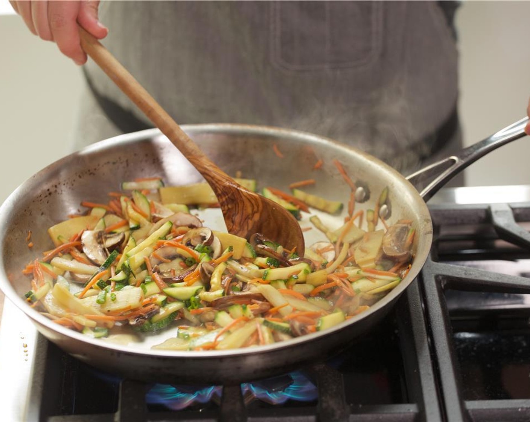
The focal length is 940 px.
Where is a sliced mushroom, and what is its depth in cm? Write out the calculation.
Pixel: (178, 221)
Edge pixels: (153, 224), (200, 219)
Span in pixels = √((200 - 153)² + (224 - 219)²) = 47 px
Physical span ≈ 3.3 cm
Distance from the camera = focal length · physical span / span in pixels = 940 · 3.3 / 47 = 66.0 cm
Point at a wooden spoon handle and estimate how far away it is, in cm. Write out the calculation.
Pixel: (151, 109)
Edge pixels: (79, 28), (222, 183)
Span in pixels = √((222 - 79)² + (183 - 28)²) = 211 px
Physical span ≈ 14.7 cm
Distance from the camera = focal length · physical span / span in pixels = 940 · 14.7 / 211 = 65.5 cm
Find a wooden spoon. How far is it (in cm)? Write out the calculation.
Pixel: (224, 187)
Edge pixels: (79, 27), (300, 255)
Span in pixels = √((300 - 79)² + (255 - 27)²) = 318 px
Physical span ≈ 22.1 cm
Distance from the camera = focal length · physical span / span in pixels = 940 · 22.1 / 318 = 65.3 cm
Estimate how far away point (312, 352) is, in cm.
52.7
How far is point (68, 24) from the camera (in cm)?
64.4
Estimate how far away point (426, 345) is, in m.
0.554
